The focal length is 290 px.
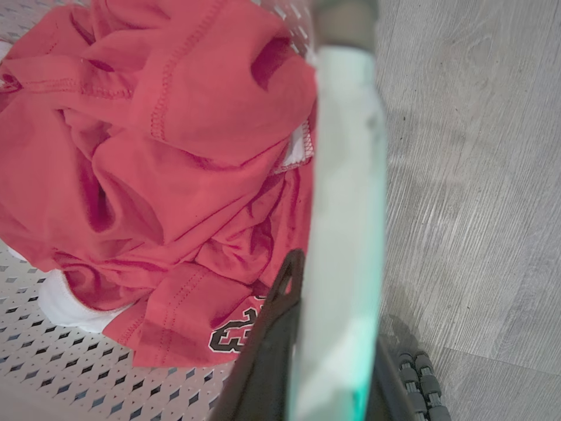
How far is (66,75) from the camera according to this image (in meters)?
0.15

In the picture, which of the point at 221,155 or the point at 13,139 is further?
the point at 13,139

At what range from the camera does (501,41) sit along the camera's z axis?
346 millimetres

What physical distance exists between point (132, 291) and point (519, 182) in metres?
0.46

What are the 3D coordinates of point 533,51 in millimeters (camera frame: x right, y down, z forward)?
(334, -211, 339)

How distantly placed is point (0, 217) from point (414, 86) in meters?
0.45

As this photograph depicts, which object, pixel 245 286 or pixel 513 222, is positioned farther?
pixel 513 222

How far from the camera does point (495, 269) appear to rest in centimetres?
38.1

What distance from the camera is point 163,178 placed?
0.523 ft

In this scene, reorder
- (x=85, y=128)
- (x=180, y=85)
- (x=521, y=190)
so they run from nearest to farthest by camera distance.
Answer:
1. (x=180, y=85)
2. (x=85, y=128)
3. (x=521, y=190)

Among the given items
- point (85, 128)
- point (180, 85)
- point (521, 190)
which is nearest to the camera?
point (180, 85)

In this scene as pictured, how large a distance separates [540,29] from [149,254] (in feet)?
1.71

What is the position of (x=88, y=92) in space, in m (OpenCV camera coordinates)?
(-0.097, -0.059, 0.152)

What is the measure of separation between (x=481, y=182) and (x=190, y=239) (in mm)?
389

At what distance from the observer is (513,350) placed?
1.273 feet

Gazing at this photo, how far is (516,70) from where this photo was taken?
0.35 meters

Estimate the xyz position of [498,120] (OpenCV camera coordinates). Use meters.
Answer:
(0.295, -0.123, 0.359)

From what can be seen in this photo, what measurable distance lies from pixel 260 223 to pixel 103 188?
9.6 cm

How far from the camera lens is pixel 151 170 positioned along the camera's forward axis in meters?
0.16

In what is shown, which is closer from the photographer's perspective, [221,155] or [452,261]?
[221,155]

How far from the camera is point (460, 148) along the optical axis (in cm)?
37.5

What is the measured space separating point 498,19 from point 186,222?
1.521 feet

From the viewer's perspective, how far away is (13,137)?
0.18m
